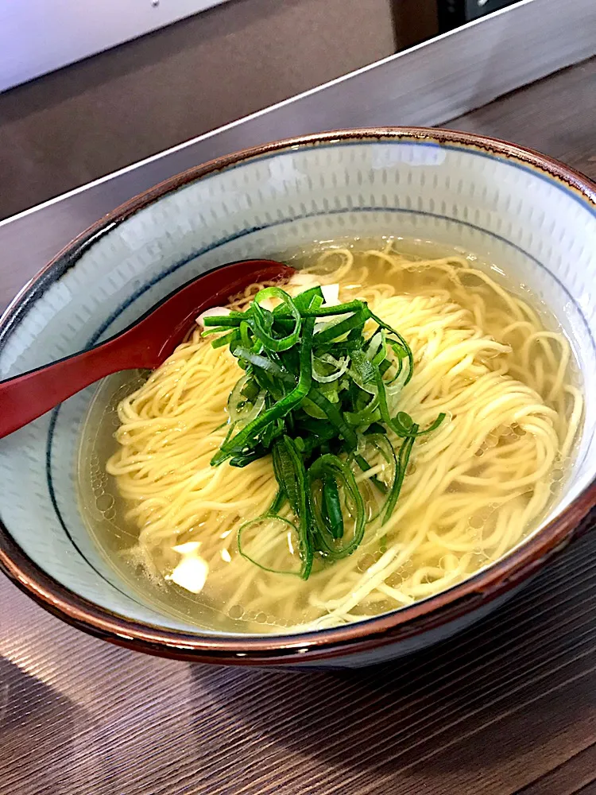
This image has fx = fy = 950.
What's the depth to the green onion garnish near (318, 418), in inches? 10.3 in
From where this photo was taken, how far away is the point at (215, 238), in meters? 0.316 m
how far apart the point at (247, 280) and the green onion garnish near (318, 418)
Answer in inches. 3.2 in
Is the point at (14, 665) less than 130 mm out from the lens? No
